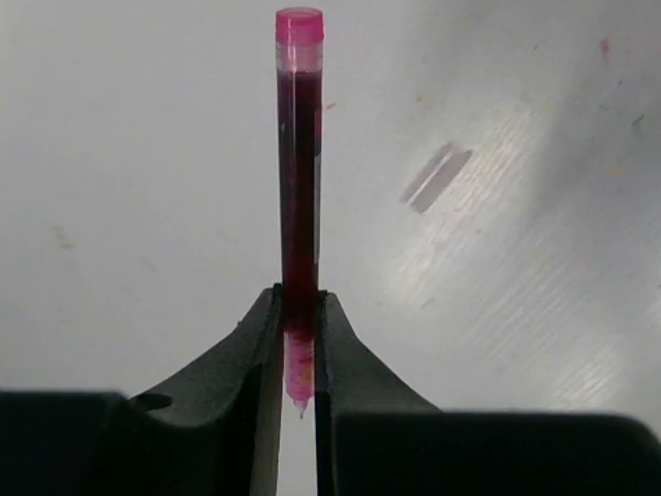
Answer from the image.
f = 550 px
| deeper object, pixel 91,347 vs pixel 376,195 | pixel 91,347 |
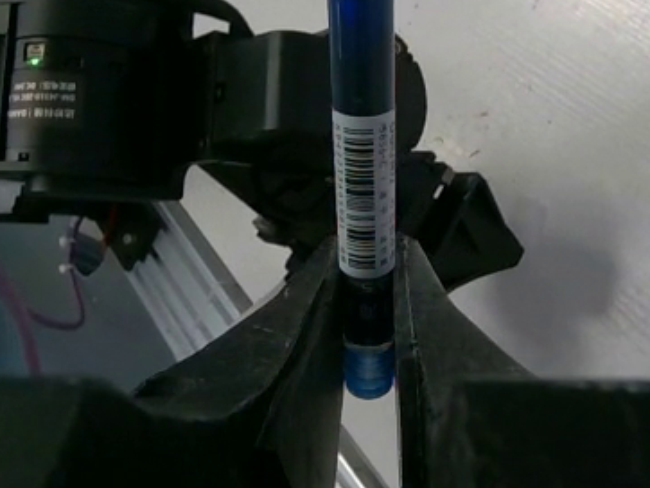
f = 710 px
| deeper object, pixel 340,149 vs pixel 124,196 | pixel 124,196 |
